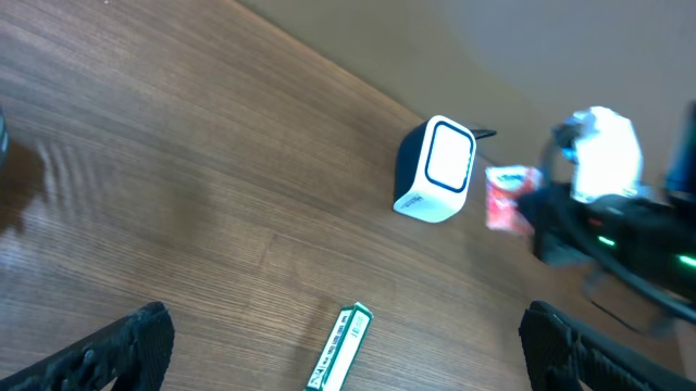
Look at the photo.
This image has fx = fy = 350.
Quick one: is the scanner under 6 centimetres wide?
no
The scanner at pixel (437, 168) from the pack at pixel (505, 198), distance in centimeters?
9.0 centimetres
